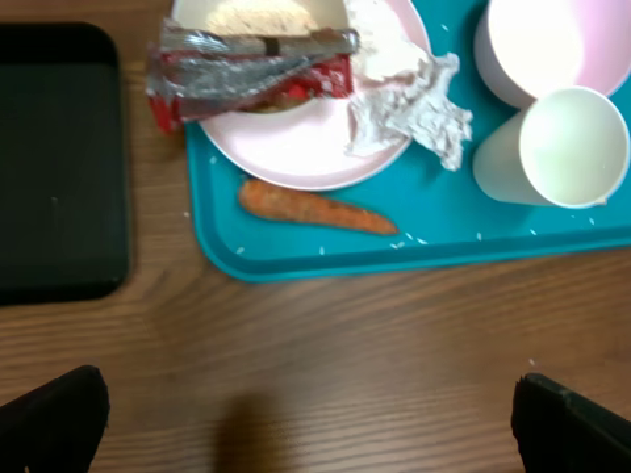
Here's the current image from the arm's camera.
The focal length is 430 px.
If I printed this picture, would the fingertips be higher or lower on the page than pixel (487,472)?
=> In the picture, the fingertips appear higher than pixel (487,472).
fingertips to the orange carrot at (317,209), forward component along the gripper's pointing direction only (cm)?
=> Approx. 21.9 cm.
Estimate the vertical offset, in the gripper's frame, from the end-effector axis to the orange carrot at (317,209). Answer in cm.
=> Move the gripper 4.7 cm down.
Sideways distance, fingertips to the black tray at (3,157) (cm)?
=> Close to 22.5 cm left.
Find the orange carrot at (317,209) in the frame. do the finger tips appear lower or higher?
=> The finger tips are lower in the frame.
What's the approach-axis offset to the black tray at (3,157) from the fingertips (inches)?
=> Around 9.1 in to go.
